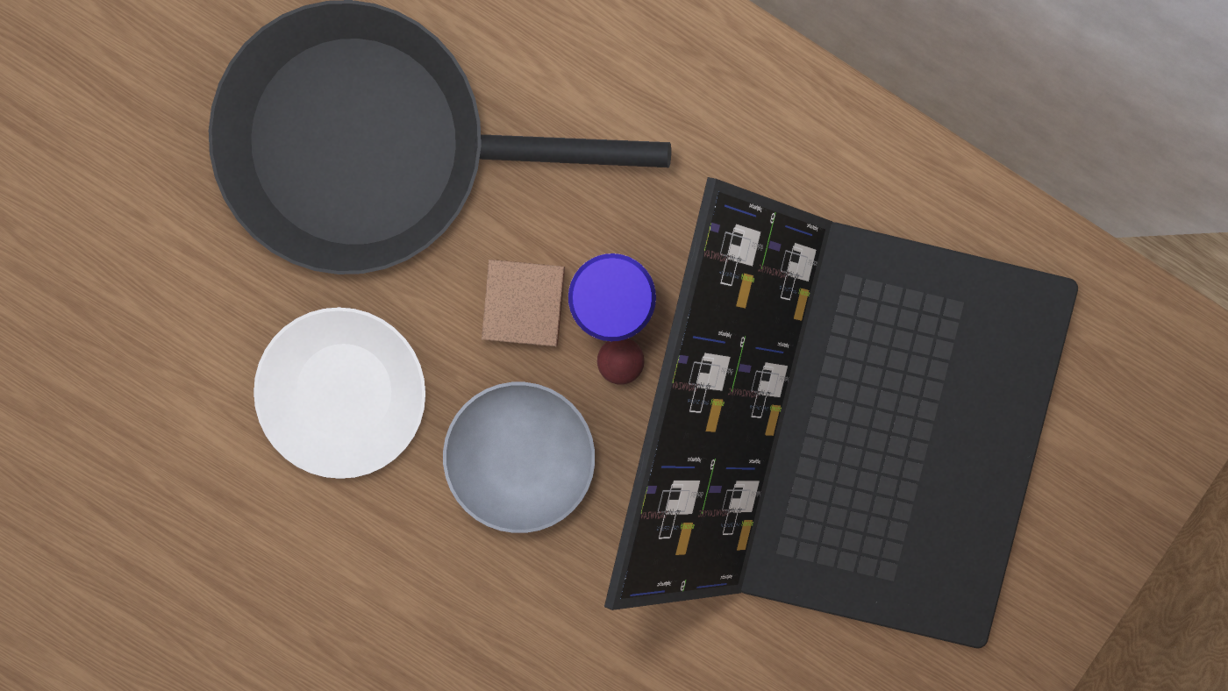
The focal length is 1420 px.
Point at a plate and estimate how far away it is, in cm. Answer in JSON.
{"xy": [339, 393], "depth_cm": 130.1}
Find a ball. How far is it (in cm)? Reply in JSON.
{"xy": [620, 361], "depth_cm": 125.9}
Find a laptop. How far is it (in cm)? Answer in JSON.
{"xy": [841, 423], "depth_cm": 129.3}
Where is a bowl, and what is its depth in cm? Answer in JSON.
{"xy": [518, 457], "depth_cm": 130.4}
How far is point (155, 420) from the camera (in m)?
1.31
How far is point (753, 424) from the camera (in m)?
1.25
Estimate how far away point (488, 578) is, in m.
1.31
